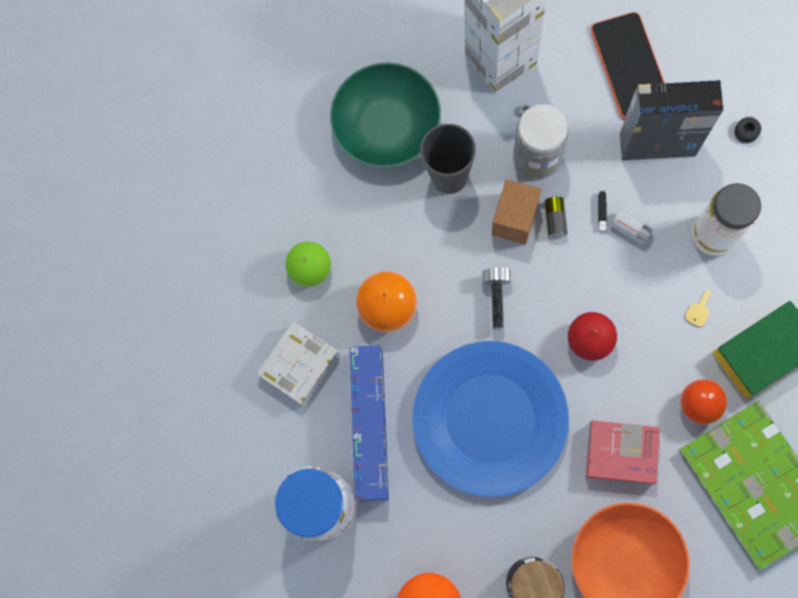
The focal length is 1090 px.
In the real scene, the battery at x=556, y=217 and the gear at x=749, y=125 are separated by 0.29 m, point to point.
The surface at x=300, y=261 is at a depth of 1.41 m.
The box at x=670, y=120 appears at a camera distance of 1.33 m.
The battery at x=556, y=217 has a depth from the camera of 1.43 m.
